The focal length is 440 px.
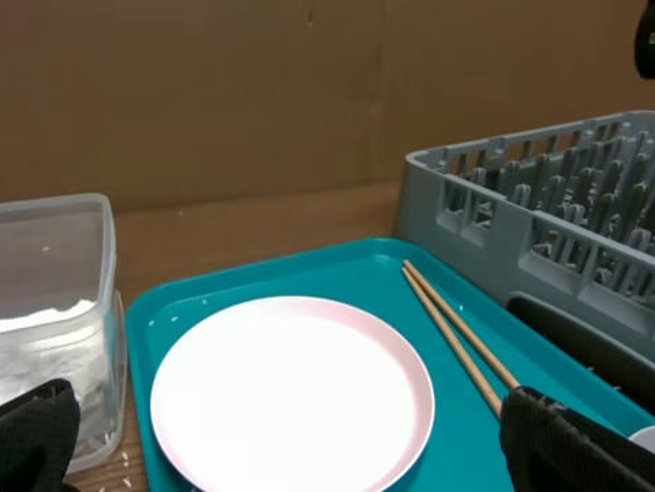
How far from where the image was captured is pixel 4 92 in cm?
45.8

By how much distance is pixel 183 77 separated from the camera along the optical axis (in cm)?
51.8

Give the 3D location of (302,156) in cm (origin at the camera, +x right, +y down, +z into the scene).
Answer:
(-3.7, -12.5, 62.2)

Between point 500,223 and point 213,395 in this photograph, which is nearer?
point 213,395

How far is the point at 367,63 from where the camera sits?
1.948 feet

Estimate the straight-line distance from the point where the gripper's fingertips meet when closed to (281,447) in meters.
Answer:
0.20

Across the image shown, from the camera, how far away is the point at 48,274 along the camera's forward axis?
36.0cm

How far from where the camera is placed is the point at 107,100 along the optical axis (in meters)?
0.50

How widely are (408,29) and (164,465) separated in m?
0.57

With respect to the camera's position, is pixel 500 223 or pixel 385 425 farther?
pixel 500 223

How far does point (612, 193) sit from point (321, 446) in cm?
57.0

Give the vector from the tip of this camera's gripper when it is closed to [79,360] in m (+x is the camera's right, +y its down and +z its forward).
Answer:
(-0.134, 0.032, 0.149)

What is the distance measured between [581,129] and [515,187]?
0.15 meters

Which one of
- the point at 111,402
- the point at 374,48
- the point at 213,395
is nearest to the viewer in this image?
the point at 111,402

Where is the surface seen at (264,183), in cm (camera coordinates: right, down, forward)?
(-9.1, -8.8, 62.1)

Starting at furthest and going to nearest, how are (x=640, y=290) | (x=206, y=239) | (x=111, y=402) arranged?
(x=206, y=239) > (x=640, y=290) > (x=111, y=402)

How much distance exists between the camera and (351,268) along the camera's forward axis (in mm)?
462

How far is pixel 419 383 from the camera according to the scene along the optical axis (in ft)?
1.01

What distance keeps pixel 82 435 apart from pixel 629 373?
370 millimetres

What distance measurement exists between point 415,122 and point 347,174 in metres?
0.12

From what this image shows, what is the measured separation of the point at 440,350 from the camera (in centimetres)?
36.1

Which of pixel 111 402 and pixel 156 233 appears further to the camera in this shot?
pixel 156 233

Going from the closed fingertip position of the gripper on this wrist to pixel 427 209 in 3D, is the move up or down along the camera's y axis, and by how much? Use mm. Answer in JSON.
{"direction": "up", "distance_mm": 71}

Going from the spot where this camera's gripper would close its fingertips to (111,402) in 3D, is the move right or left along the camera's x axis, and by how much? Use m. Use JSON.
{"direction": "left", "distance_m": 0.126}

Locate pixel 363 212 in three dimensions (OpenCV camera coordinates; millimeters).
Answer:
(46, -44, 592)

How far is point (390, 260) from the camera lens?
0.48 meters

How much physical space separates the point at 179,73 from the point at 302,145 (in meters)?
0.18
